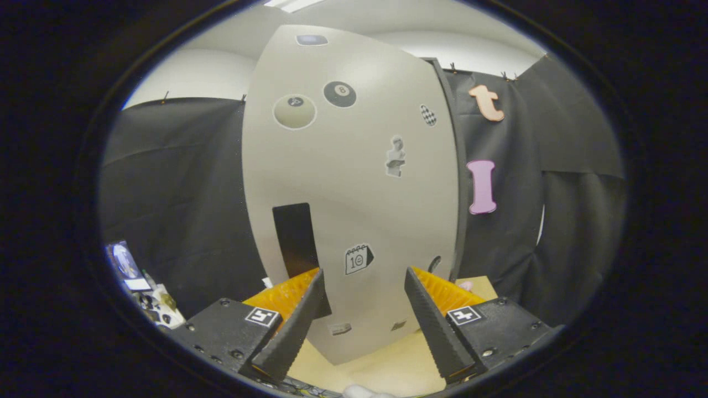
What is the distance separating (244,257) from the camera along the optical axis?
922 millimetres

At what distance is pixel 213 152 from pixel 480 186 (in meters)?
1.567

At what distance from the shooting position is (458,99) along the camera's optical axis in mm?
711

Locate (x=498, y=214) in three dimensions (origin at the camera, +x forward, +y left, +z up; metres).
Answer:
(0.768, -0.754, -0.049)

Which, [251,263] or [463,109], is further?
[251,263]

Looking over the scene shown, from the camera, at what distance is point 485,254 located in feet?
2.718

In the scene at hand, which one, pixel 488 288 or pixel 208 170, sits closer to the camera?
pixel 488 288

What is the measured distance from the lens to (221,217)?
0.868 metres

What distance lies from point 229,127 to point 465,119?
4.671ft

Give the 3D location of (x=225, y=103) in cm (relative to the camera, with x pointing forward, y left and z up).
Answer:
(80.5, 95.5, 84.7)

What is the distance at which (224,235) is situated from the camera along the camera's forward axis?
2.861 ft

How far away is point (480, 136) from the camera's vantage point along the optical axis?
72.1 centimetres

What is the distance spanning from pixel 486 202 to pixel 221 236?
5.002 ft

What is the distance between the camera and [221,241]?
2.828 ft

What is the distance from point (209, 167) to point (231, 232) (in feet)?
1.642

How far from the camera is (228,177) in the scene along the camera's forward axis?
0.887 metres
